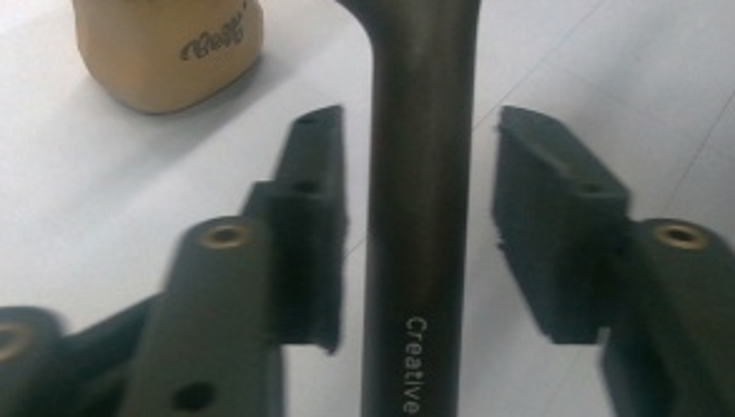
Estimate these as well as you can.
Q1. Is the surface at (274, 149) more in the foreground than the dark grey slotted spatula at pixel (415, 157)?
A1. no

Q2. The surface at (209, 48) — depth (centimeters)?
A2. 24.1

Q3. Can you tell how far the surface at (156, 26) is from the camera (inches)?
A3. 8.7

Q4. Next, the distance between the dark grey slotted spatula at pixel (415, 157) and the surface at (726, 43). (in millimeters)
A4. 316

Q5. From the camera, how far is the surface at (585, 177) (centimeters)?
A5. 8.6

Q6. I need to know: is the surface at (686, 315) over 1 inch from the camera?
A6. yes

